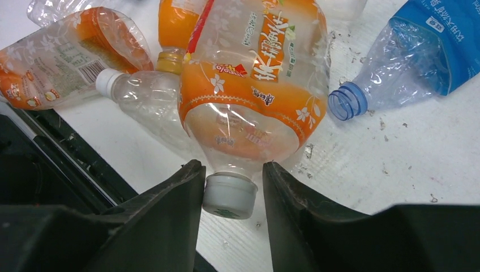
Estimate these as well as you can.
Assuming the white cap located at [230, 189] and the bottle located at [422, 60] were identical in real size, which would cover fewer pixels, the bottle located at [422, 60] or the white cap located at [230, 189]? the bottle
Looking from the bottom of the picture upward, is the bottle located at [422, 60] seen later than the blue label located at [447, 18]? no
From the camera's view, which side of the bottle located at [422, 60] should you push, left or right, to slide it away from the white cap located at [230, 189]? left
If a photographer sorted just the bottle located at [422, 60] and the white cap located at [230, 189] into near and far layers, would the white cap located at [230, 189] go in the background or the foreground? the foreground
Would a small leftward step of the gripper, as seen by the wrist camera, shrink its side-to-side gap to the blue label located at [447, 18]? no
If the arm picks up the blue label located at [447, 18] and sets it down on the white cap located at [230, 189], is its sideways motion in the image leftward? yes
